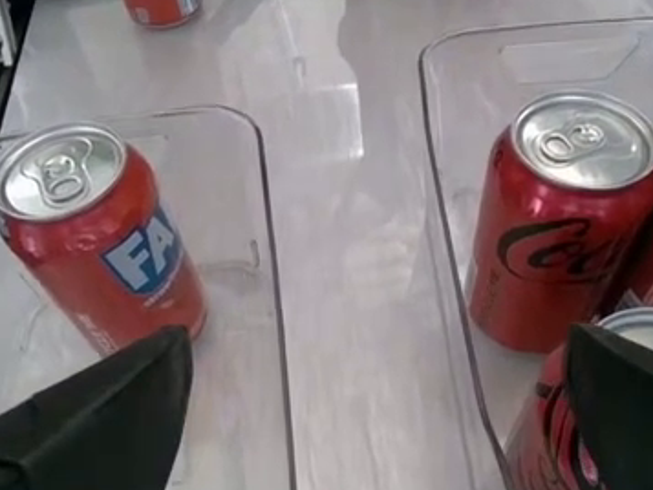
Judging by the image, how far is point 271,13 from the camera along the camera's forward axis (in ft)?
1.74

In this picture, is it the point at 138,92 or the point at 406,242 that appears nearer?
the point at 406,242

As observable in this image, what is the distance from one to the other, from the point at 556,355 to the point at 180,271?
17.5cm

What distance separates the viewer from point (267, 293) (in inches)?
13.67

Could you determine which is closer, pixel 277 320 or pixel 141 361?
pixel 141 361

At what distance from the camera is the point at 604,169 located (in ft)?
0.72

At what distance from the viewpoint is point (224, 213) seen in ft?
1.27

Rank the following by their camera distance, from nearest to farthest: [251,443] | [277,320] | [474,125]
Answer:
[251,443] < [277,320] < [474,125]

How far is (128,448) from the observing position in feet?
0.27

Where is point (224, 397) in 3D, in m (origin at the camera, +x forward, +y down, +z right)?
(0.310, 0.080, -0.053)

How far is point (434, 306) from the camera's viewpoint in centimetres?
33.3

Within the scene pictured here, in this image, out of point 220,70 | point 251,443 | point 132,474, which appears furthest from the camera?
point 220,70

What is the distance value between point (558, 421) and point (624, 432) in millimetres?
89

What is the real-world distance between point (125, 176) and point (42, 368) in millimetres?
150

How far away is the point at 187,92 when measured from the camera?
470mm

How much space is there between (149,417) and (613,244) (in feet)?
0.66

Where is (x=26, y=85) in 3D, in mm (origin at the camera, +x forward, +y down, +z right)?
(493, -132, -247)

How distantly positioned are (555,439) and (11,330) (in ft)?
0.99

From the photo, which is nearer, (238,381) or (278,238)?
(238,381)

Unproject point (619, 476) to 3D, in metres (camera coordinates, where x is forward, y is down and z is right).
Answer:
(0.091, 0.036, 0.046)

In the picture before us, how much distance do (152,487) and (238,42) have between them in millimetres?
470

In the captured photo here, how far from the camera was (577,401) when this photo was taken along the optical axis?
106 millimetres

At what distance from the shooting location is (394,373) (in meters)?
0.31
